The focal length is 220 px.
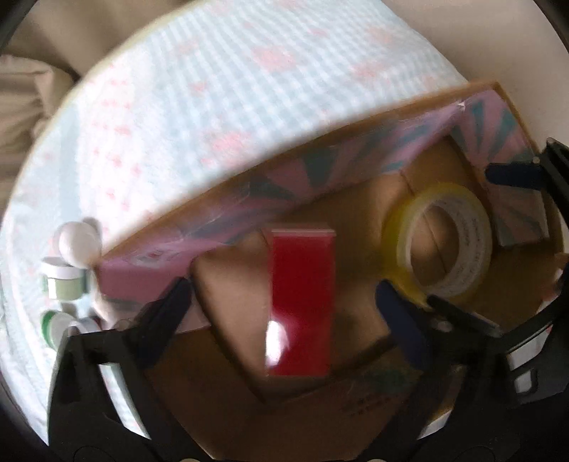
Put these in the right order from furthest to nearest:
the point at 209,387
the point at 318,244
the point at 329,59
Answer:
the point at 329,59 → the point at 209,387 → the point at 318,244

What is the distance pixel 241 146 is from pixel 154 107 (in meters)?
0.122

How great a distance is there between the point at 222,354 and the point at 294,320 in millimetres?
88

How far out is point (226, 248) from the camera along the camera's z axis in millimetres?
164

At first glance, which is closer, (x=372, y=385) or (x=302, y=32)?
(x=372, y=385)

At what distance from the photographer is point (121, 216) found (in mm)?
170

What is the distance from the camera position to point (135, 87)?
0.620ft

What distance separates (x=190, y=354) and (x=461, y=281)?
23.4 cm

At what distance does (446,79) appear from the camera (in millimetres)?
163

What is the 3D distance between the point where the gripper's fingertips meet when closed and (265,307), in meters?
0.038

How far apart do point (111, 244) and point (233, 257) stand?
13.4 centimetres

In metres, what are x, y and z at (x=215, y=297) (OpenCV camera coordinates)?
(-0.054, 0.060, 0.155)

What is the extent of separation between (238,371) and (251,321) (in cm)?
5.3

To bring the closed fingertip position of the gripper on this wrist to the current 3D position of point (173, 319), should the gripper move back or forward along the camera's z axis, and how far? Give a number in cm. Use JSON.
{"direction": "back", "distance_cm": 4.5}

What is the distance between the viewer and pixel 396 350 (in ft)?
0.460

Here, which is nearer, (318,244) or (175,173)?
(318,244)

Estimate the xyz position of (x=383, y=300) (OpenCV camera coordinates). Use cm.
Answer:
(5.0, 4.2, 9.8)

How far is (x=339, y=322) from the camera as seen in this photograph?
151 millimetres

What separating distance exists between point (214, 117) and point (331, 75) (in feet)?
0.380

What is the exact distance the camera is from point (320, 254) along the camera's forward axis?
118mm

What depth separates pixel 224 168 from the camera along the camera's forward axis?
16.7 cm

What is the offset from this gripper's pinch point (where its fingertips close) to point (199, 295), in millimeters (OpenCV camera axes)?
(-68, 26, 27)

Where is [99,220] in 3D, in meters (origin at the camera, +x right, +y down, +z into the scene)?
(-0.200, 0.002, 0.171)

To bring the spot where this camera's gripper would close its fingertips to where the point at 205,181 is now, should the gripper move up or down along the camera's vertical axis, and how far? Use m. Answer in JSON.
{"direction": "up", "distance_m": 0.066}

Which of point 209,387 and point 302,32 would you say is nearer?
point 209,387

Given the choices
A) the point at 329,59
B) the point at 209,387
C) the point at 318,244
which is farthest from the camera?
the point at 329,59

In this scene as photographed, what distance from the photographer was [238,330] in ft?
0.488
